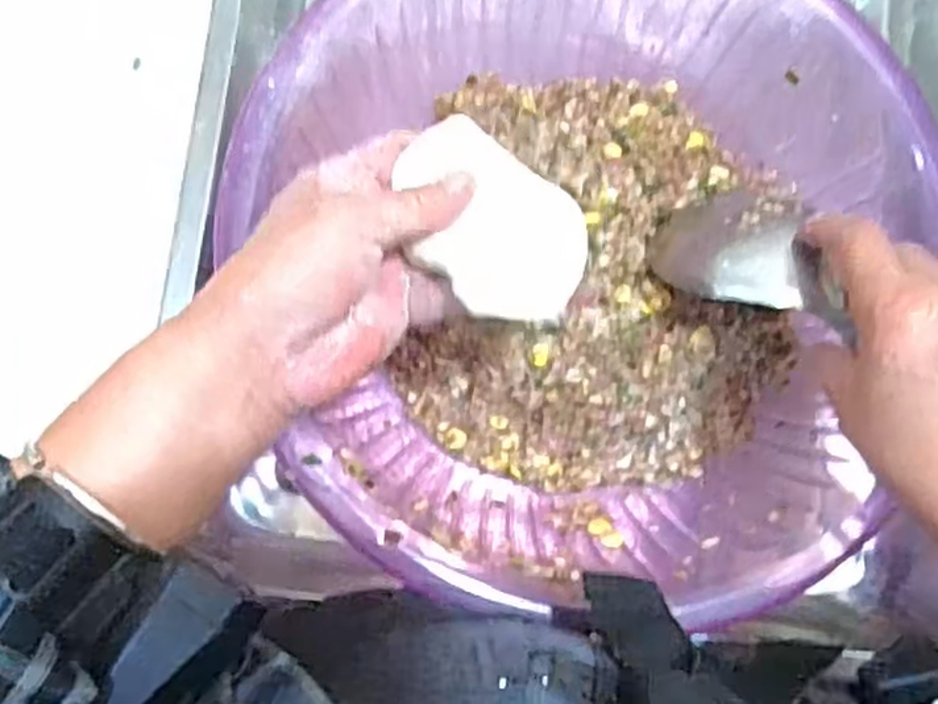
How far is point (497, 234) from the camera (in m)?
0.344
